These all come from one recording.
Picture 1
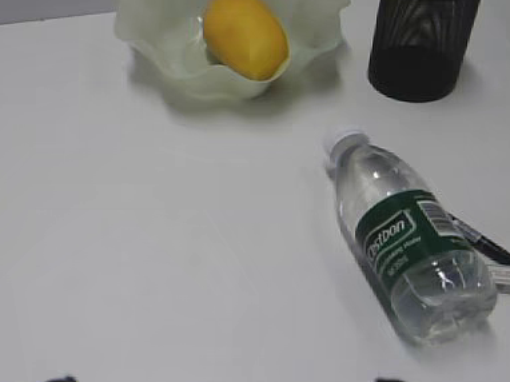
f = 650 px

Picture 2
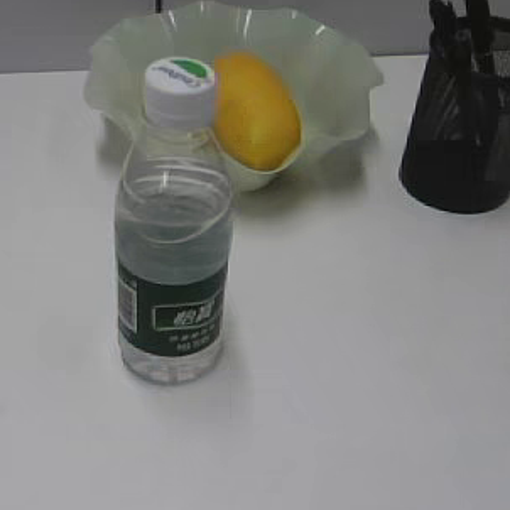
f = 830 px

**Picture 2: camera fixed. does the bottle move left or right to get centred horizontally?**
right

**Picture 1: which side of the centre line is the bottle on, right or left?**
right

